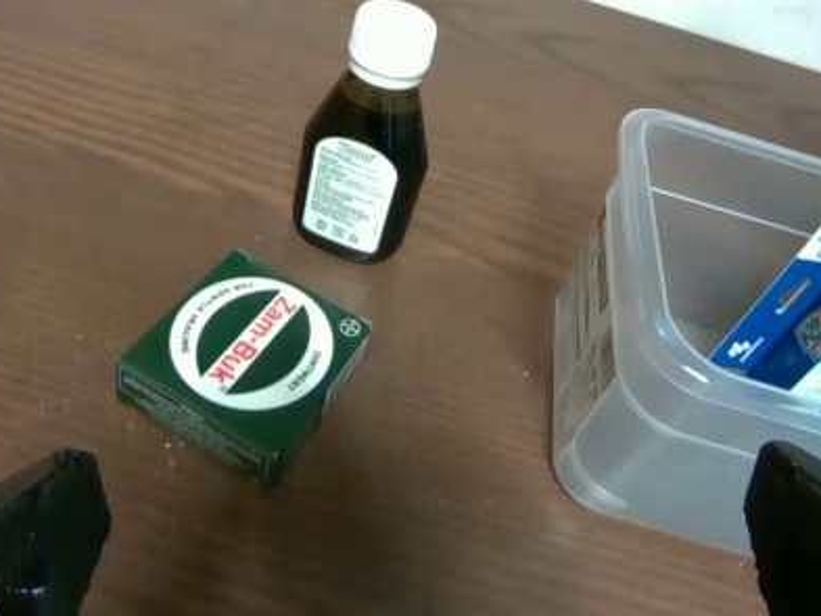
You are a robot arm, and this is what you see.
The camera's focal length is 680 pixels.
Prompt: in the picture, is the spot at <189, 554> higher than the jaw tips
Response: No.

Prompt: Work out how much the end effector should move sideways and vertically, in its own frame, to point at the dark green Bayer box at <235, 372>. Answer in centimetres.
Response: 5.9 cm left, 6.8 cm down.

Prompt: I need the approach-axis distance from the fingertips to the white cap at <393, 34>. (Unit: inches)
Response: 7.0 in.

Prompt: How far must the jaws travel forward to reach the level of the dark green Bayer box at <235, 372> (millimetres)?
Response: 115 mm.

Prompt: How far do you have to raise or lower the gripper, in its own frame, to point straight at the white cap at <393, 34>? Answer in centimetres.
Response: 3.2 cm up.

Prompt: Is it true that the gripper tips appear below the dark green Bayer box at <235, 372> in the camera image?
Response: Yes.

